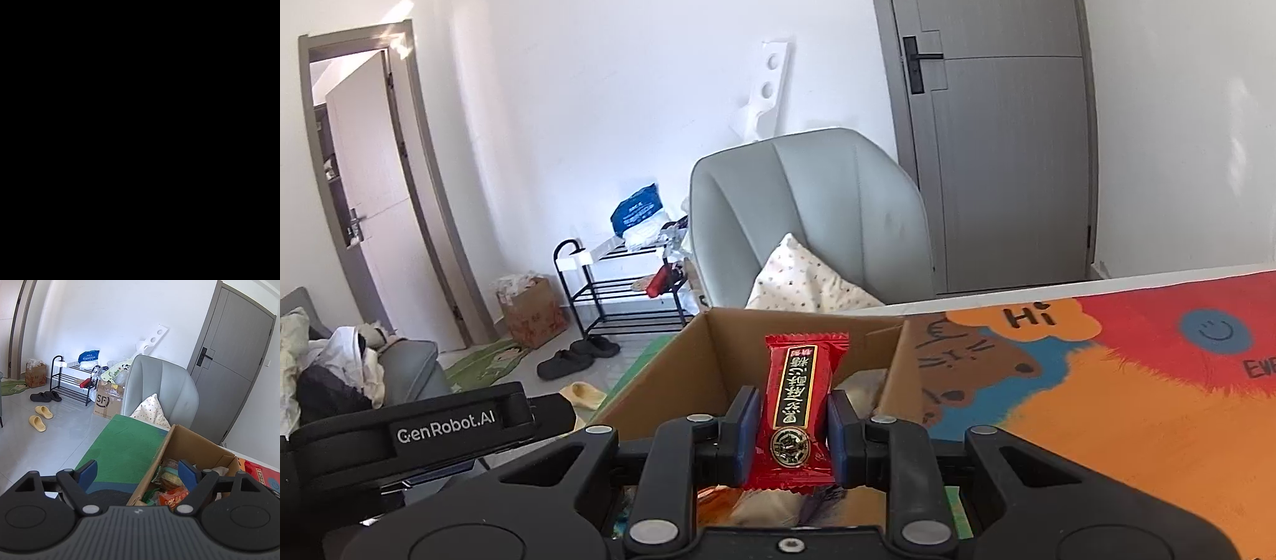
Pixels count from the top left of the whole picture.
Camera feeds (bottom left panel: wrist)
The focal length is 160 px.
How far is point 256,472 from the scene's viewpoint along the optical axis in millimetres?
440

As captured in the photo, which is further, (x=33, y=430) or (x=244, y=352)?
(x=244, y=352)

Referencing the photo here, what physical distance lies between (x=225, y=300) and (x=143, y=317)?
100.4cm

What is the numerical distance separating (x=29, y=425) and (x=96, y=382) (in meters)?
0.898

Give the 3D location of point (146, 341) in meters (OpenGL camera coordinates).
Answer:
(0.071, 0.854, -1.604)

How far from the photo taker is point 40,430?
130.1cm

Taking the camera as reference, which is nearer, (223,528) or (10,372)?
(223,528)

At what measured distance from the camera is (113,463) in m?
0.315

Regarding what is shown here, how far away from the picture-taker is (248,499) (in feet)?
0.186

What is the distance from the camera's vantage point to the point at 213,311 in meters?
1.358

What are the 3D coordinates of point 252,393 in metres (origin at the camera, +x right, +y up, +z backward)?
(1.369, 0.326, -1.593)

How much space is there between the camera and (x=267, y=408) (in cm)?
123.7

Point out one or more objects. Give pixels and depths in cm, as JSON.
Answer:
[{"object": "grey chair", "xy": [162, 392], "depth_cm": 89.2}, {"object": "orange packet", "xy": [175, 498], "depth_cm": 20.6}, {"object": "open cardboard box", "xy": [194, 439], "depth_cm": 30.8}, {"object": "green mat", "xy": [123, 444], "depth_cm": 38.0}]

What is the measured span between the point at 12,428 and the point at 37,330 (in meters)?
1.596

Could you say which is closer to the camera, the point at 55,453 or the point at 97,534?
the point at 97,534

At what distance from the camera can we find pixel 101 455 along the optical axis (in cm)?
32.4

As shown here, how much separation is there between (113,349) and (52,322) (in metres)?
1.067

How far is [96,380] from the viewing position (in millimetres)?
1749
